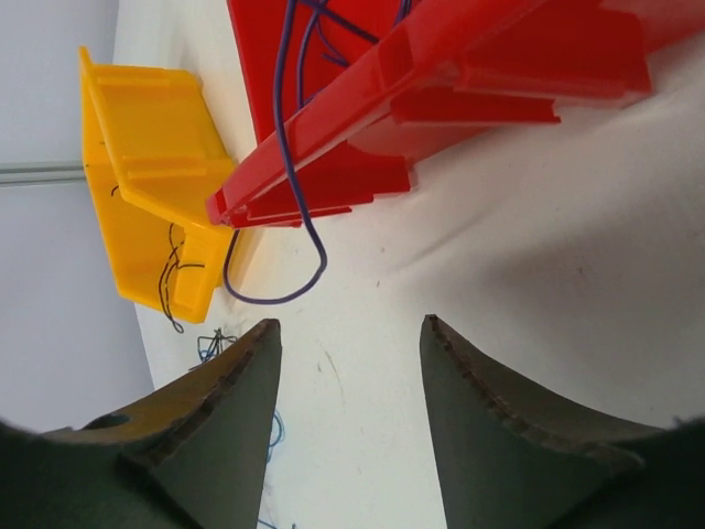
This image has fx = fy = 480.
Operator: Is the glossy yellow plastic bin near [158, 164] within a radius of 8 cm around the gripper fingertips? (yes/no)
Robot: no
Operator: Is the red two-compartment bin near [469, 71] sitting left or right of the fingertips?
Robot: right
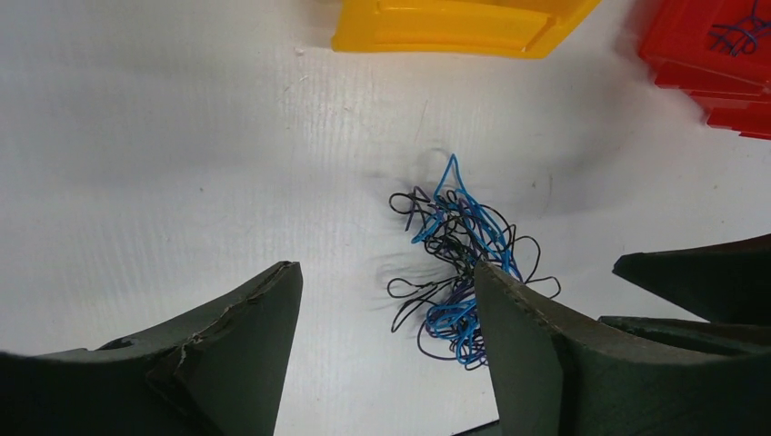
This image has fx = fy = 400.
Operator: Is the glossy yellow plastic bin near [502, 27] within a radius of 8 cm around the gripper fingertips? (yes/no)
Robot: no
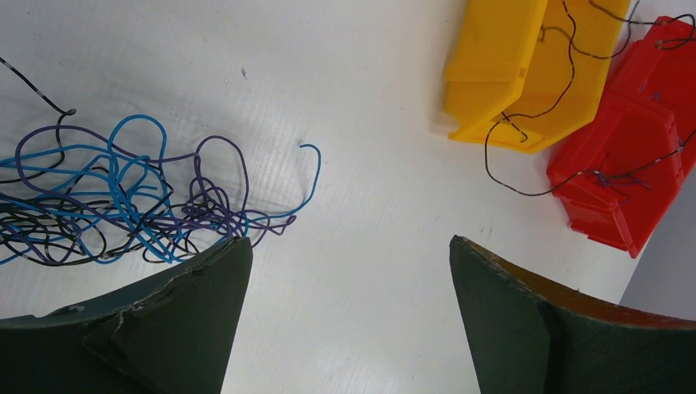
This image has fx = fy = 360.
Operator: Is the glossy yellow plastic bin near [508, 69] within a radius of 40 cm around the gripper fingertips? (yes/no)
Robot: yes
